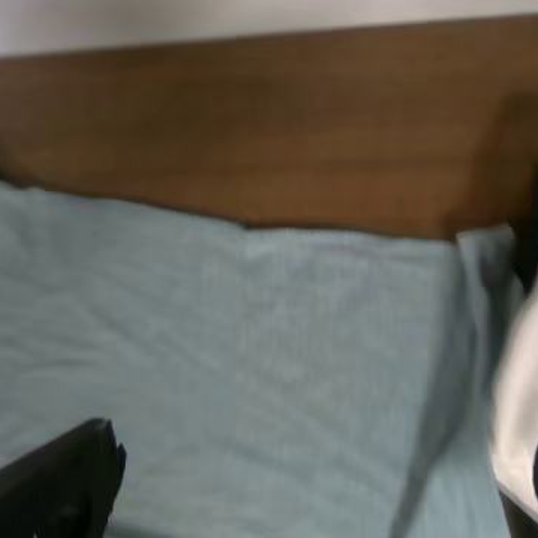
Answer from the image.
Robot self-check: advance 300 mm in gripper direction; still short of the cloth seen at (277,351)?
No.
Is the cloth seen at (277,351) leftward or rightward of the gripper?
Left.
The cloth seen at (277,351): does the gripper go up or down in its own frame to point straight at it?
Down.
